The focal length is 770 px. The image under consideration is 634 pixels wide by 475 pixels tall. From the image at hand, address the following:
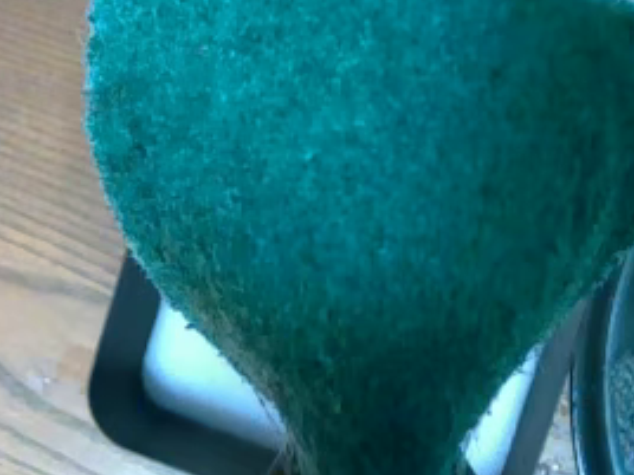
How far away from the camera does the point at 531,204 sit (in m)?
0.067

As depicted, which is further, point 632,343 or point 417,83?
point 632,343

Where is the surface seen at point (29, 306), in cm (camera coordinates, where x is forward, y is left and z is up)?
(38.8, 14.0, -3.3)

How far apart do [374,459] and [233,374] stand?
0.985ft

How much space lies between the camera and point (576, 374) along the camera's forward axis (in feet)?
1.044

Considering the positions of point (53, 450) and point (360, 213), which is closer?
point (360, 213)

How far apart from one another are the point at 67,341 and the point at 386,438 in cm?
34.0

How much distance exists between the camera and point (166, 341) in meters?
0.370

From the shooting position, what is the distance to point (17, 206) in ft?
1.269

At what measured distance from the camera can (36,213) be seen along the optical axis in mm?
385

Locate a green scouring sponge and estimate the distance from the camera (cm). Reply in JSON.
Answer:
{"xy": [389, 152], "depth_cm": 6.7}

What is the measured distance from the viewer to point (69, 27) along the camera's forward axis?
1.231 ft

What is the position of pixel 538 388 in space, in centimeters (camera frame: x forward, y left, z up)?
(31.8, -9.2, -6.3)

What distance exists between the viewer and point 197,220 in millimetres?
71

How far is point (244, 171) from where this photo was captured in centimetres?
7.0

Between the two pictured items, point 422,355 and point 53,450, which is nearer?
point 422,355

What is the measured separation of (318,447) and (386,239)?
0.81 inches
